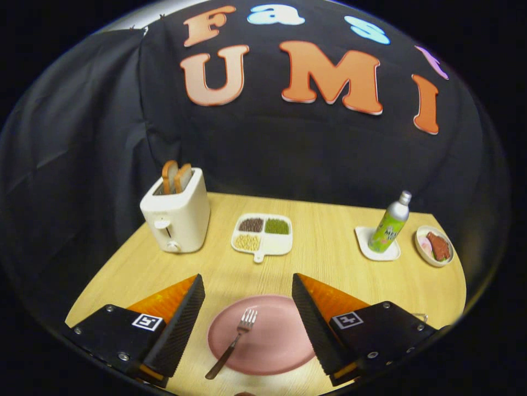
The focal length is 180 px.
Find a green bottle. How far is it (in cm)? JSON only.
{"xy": [396, 215], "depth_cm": 31.0}
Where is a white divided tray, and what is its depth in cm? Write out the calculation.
Position in the image: (274, 242)
Edges: (231, 236), (292, 241)
Apparent size = √((292 - 231)² + (241 - 236)²) = 61 px
Physical size ≈ 16.2 cm
Depth = focal length · physical size / apparent size = 180 · 16.2 / 61 = 47.8 cm
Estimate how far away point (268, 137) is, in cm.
60.7
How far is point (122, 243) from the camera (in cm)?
76.7
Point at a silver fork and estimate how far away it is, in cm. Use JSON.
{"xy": [245, 326], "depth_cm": 25.4}
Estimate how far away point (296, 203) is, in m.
0.648
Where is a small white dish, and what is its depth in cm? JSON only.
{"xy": [364, 231], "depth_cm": 45.8}
